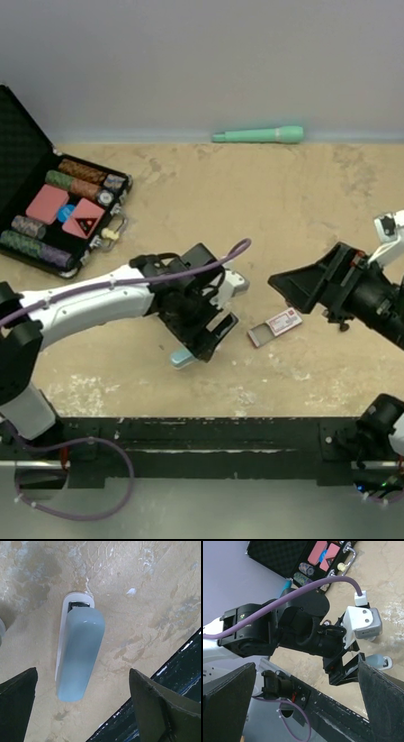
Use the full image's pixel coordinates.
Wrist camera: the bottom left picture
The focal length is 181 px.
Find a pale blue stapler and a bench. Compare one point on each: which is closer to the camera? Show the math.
Pale blue stapler: at (80, 650), depth ≈ 13.8 cm
Bench: at (163, 591), depth ≈ 18.9 cm
Comparison: 13.8 < 18.9
Answer: pale blue stapler
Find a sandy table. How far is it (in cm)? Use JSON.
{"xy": [147, 595], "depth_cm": 18.6}
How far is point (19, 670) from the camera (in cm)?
19.5
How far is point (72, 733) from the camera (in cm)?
27.0
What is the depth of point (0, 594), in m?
0.155
